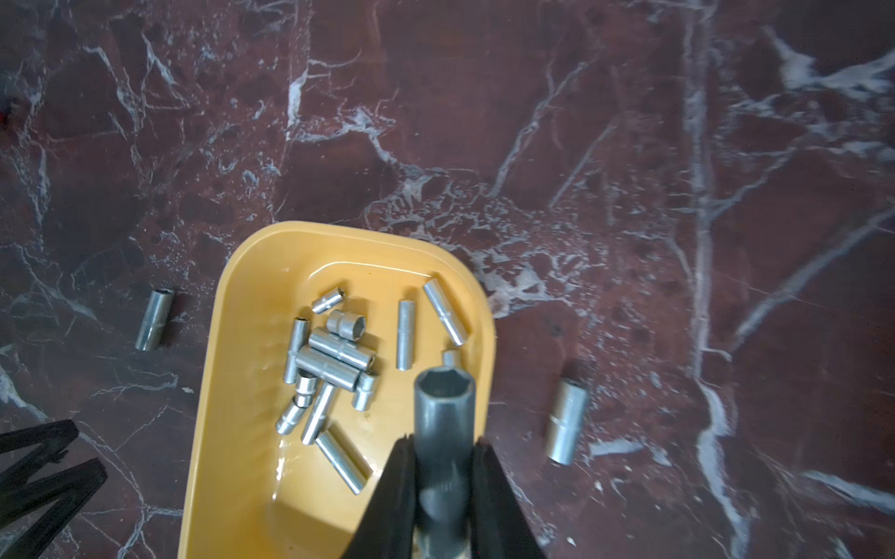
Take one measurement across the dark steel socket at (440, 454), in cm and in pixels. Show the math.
Physical size ~ 1.4 cm
Endpoints: (416, 454), (471, 455)
Size in pixels = sqrt((471 - 416)**2 + (455 - 454)**2) = 55 px
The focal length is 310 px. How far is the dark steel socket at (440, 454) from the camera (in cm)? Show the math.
Depth = focal length * physical size / size in pixels = 310 * 1.4 / 55 = 7.9 cm
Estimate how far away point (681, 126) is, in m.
0.207
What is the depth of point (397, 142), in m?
0.239
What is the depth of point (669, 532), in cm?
20.4
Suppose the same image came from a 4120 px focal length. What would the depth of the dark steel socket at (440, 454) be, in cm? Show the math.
Depth = focal length * physical size / size in pixels = 4120 * 1.4 / 55 = 104.9 cm
